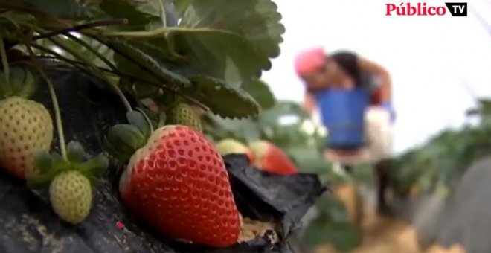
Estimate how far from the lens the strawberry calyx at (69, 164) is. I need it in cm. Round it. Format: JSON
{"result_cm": 43}

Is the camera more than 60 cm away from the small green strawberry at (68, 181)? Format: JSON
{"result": false}

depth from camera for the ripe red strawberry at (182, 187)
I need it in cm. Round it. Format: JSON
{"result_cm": 46}

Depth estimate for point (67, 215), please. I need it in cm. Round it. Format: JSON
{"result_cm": 42}

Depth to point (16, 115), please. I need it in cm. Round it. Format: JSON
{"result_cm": 43}

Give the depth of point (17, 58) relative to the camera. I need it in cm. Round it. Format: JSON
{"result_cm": 47}

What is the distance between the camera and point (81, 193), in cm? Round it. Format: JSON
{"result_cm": 42}

